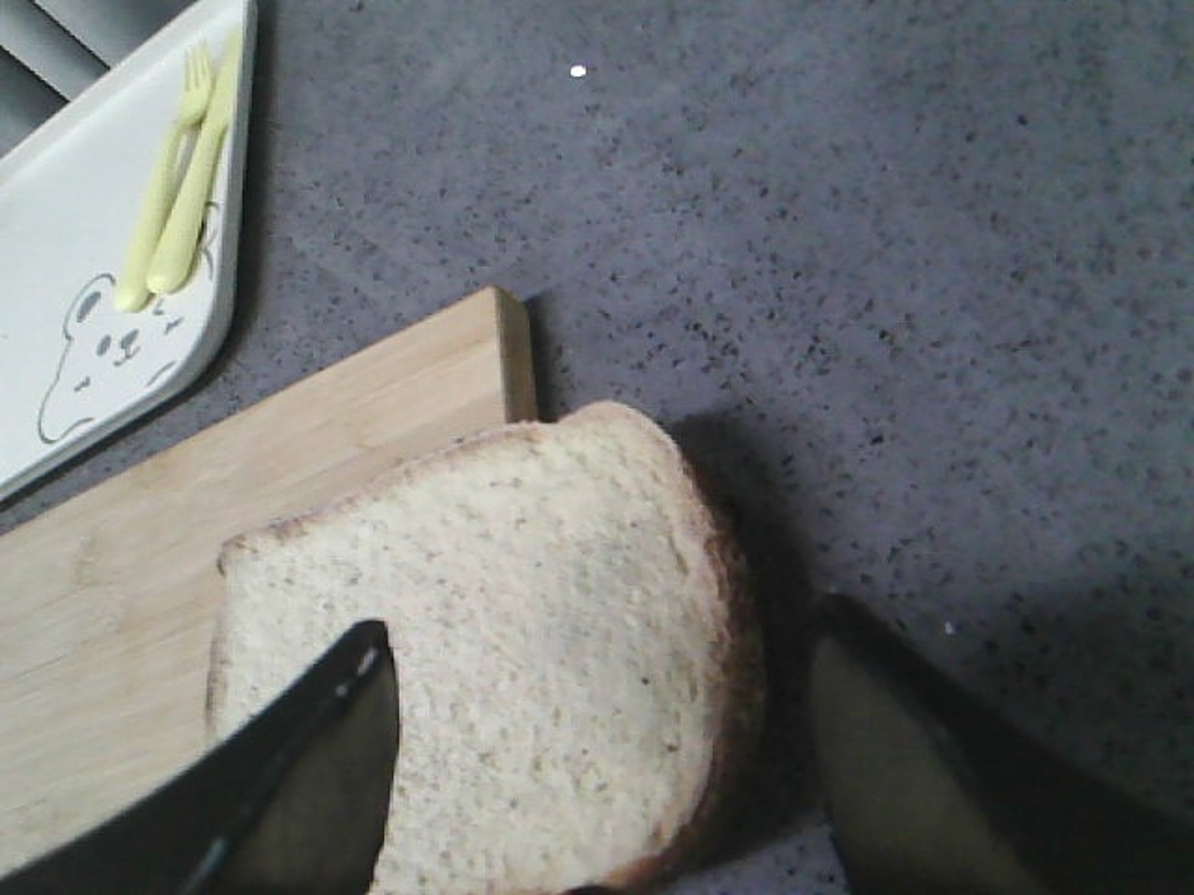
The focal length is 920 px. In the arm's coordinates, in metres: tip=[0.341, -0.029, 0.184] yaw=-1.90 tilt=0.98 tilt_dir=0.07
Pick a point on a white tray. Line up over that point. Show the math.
White tray: pixel (84, 364)
Going straight down, the gripper lands at: (831, 767)
Offset right in the image ≈ -0.305 m
Offset up in the image ≈ 0.195 m
Image right, in the arm's axes = (cos(yaw), sin(yaw)) = (cos(-1.90), sin(-1.90)) = (-0.323, -0.946)
Image up, in the arm's axes = (-sin(yaw), cos(yaw)) = (0.946, -0.323)
Move = offset right * image right + offset up * image up = -0.305 * (-0.323, -0.946) + 0.195 * (0.946, -0.323) = (0.283, 0.226) m
New position = tip + move = (0.341, -0.029) + (0.283, 0.226) = (0.624, 0.197) m
Distance to move = sqrt(0.283^2 + 0.226^2) = 0.362 m
Lined up before the move (within 0.02 m)? 0.362 >= 0.02, so no
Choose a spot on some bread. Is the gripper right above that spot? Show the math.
Bread: pixel (549, 569)
Going straight down, the gripper lands at: (831, 767)
Offset right in the image ≈ -0.044 m
Offset up in the image ≈ 0.039 m
Image right, in the arm's axes = (cos(yaw), sin(yaw)) = (cos(-1.90), sin(-1.90)) = (-0.323, -0.946)
Image up, in the arm's axes = (-sin(yaw), cos(yaw)) = (0.946, -0.323)
Move = offset right * image right + offset up * image up = -0.044 * (-0.323, -0.946) + 0.039 * (0.946, -0.323) = (0.051, 0.029) m
New position = tip + move = (0.341, -0.029) + (0.051, 0.029) = (0.392, 0.000) m
Distance to move = sqrt(0.051^2 + 0.029^2) = 0.059 m
Lined up (within 0.02 m)? 0.059 >= 0.02, so no
